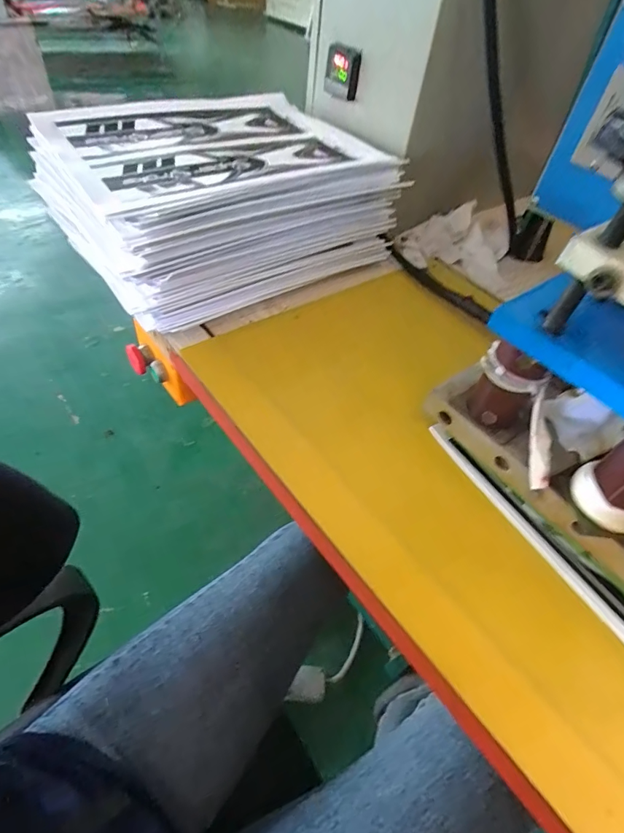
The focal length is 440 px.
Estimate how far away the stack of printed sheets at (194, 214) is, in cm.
52.1
